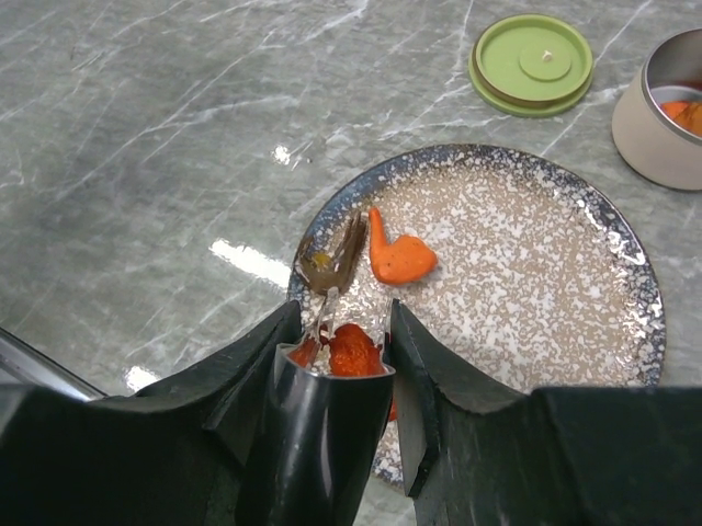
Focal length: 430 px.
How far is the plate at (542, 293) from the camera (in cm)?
31.8
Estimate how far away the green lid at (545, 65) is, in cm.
38.1
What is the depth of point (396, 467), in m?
0.287
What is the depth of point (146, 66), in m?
0.458
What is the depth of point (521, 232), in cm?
34.6
